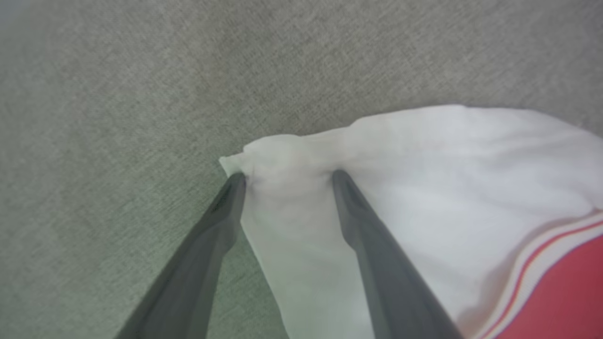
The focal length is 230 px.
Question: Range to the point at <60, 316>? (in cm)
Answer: about 10.1 cm

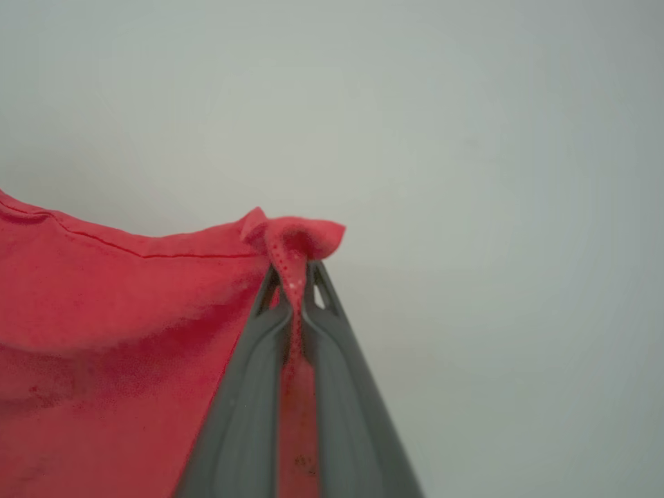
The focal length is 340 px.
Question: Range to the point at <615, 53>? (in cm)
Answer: about 30.7 cm

